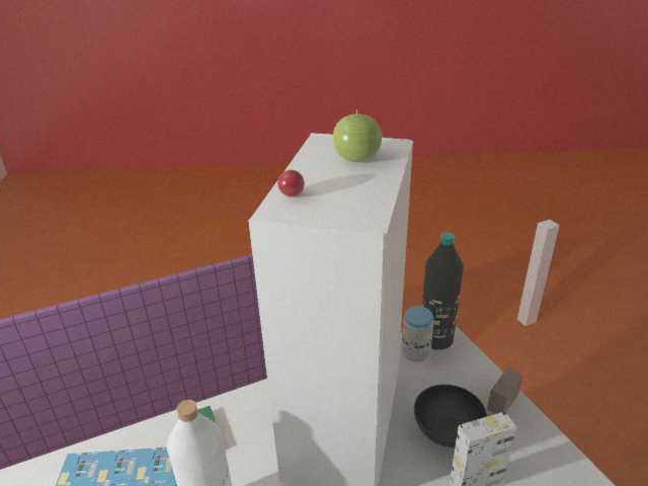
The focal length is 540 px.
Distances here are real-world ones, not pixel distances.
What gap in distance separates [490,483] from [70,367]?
1110 millimetres

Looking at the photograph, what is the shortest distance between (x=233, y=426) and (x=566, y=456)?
2.283 ft

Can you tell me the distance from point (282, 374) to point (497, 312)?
213.8 cm

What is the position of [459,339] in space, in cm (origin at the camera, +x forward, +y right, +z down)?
(138.8, 34.8, 24.9)

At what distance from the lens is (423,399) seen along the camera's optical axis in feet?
3.870

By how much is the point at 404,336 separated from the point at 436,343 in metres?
0.103

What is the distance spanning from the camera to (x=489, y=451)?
0.965m

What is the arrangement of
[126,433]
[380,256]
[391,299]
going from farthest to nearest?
[126,433] > [391,299] > [380,256]

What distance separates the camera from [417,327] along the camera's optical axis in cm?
126.2

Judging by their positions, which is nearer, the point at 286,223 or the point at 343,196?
the point at 286,223

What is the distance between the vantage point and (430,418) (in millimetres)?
1174

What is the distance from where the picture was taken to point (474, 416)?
1156 mm

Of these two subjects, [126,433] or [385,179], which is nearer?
[385,179]

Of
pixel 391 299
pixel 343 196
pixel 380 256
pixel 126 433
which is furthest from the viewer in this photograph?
pixel 126 433

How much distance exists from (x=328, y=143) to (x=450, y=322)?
591 mm

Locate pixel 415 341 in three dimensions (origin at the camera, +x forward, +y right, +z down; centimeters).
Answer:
(128.3, 21.8, 23.5)

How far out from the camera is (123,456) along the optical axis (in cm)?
109.2

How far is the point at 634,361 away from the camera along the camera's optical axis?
247.4 cm

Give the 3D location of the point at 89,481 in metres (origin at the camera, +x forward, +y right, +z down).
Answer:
(1.046, -0.454, 0.462)

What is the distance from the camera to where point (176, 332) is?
5.126ft

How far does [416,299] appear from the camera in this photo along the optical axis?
2.904 meters

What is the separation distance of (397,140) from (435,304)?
0.475 metres
